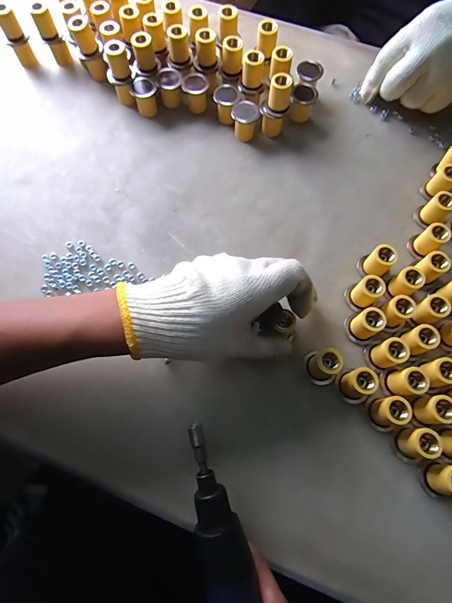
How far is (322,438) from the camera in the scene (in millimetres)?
309

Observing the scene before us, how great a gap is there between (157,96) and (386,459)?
1.484 ft

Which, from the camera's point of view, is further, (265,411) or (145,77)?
(145,77)

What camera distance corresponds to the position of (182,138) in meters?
0.419

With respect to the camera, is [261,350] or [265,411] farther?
[265,411]

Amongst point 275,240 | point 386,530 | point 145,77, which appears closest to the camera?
point 386,530

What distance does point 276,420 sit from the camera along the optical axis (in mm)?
314

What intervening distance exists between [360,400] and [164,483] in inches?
7.20

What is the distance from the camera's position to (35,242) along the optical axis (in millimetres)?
359

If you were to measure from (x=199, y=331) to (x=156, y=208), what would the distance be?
0.596 feet

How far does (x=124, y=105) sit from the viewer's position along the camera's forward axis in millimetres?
430

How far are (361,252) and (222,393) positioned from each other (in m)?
0.203

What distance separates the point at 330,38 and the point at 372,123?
0.163 metres

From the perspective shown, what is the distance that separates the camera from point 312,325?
0.339 metres

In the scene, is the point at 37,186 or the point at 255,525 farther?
the point at 37,186

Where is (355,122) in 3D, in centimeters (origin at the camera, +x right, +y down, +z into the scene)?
(15.4, -21.2, 42.1)

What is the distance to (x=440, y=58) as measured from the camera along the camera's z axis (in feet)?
1.185

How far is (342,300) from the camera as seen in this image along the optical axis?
0.348 m

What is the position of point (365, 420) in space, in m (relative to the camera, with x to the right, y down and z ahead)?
(0.122, 0.104, 0.312)

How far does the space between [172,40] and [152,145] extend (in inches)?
4.29

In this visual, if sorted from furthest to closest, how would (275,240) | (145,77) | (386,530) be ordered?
(145,77) → (275,240) → (386,530)

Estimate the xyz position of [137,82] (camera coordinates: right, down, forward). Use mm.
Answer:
(-101, -251, 407)

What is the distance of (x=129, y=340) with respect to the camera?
244mm
